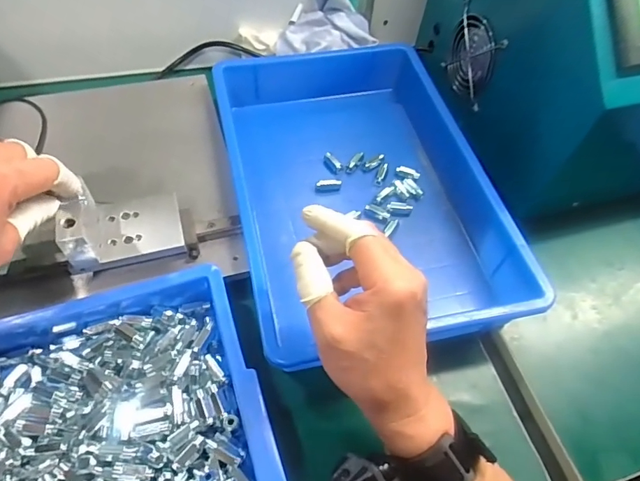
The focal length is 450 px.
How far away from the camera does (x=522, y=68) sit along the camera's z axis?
0.46 metres

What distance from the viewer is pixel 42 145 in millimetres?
474

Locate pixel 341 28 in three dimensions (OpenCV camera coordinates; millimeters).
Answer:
(27, -269, 575)

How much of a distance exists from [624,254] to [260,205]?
0.39 metres

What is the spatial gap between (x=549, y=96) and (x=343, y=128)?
22.1 cm

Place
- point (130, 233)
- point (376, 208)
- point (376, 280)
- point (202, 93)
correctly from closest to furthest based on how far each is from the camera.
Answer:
point (376, 280) → point (130, 233) → point (376, 208) → point (202, 93)

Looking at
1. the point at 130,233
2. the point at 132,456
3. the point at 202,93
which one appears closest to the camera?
the point at 132,456

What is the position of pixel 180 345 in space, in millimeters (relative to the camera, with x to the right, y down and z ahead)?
(-115, 86, 375)

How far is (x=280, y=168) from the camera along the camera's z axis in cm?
51.3

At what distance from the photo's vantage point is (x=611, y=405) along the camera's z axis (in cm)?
39.2

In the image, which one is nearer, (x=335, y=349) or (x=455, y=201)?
(x=335, y=349)

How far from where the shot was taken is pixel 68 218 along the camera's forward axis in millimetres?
343

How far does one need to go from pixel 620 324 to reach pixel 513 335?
0.347 ft

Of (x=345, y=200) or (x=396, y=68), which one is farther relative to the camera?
(x=396, y=68)

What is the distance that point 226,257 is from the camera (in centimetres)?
42.0

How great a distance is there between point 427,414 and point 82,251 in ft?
0.94

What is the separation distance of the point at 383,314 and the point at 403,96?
378 millimetres

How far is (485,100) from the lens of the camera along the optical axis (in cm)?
51.9

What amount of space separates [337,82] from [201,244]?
293 millimetres

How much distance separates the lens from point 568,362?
40.3cm

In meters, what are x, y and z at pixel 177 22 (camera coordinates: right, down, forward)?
(-0.183, -0.279, 0.582)

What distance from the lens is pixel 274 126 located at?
0.54m

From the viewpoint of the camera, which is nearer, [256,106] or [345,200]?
[345,200]
